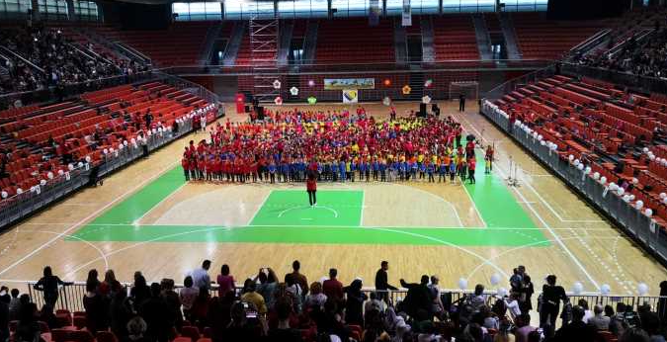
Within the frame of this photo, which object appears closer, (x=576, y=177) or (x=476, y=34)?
(x=576, y=177)

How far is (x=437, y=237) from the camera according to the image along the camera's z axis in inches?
734

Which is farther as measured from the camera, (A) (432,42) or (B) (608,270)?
(A) (432,42)

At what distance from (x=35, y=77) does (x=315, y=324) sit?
108ft

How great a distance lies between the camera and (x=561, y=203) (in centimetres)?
2187

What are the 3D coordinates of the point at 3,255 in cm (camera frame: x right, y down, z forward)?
(-1044, 267, 1760)

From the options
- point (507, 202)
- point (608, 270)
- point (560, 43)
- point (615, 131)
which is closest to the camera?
point (608, 270)

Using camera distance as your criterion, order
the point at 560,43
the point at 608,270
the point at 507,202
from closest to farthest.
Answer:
1. the point at 608,270
2. the point at 507,202
3. the point at 560,43

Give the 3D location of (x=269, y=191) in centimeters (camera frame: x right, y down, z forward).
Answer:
(-285, 90, 2473)

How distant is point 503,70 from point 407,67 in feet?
28.2

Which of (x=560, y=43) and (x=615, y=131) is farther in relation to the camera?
(x=560, y=43)

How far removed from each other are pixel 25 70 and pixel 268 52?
77.2ft

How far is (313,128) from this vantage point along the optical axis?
34.2 m

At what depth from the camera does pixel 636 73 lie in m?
31.2

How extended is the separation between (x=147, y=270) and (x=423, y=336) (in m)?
11.1

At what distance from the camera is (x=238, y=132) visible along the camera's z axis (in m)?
32.8

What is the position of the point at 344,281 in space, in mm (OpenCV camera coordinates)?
(298, 3032, 15378)

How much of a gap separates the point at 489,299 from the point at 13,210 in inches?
679

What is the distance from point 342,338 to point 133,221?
15.2 m

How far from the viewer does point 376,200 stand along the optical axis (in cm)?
2295

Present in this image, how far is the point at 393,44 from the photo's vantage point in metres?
54.2

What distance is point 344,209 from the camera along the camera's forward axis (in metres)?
21.9

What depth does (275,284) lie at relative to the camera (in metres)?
10.5
